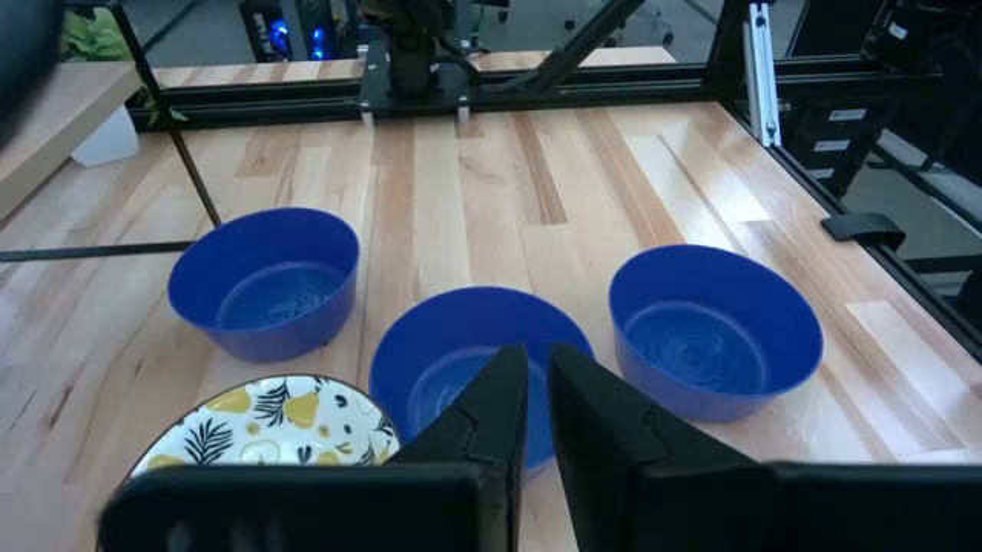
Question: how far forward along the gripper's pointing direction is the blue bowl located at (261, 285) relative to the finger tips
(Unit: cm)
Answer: 26.4 cm

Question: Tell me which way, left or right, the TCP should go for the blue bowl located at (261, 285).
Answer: left

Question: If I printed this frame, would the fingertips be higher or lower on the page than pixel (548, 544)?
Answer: higher

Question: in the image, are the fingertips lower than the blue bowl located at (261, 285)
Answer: yes

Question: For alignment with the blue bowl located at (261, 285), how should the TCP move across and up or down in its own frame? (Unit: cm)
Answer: 19.2 cm left, 8.0 cm down

